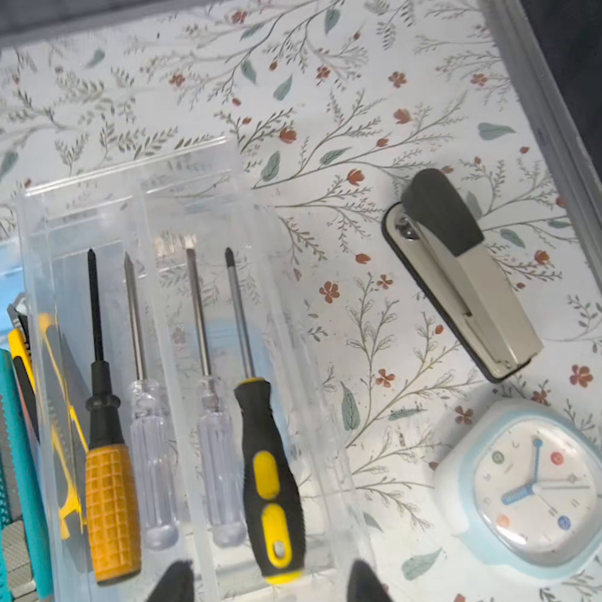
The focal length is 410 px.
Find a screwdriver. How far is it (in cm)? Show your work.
Position in the image: (111, 496)
Opposite edges: (87, 255), (119, 581)
Size in pixels = sqrt((119 - 87)**2 + (581 - 255)**2) = 328 px
Physical size ~ 15.8 cm
Depth = focal length * physical size / size in pixels = 410 * 15.8 / 328 = 19.8 cm
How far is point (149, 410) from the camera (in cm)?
19.9
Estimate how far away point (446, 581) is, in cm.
27.7
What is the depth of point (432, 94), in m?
0.38
